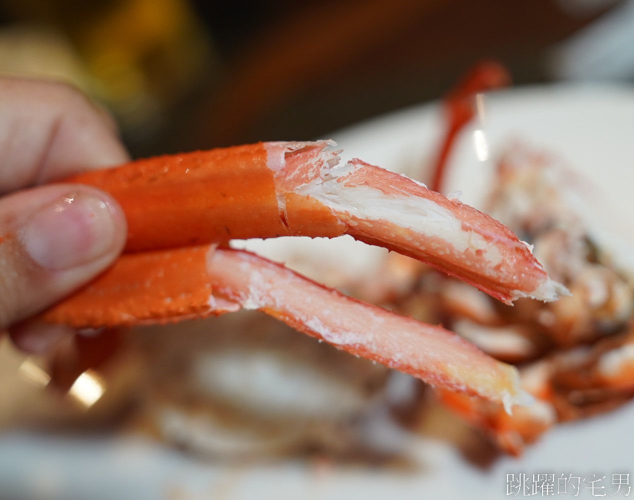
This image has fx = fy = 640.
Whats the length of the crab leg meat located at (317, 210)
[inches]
4in
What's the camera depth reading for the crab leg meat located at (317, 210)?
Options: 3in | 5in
5in
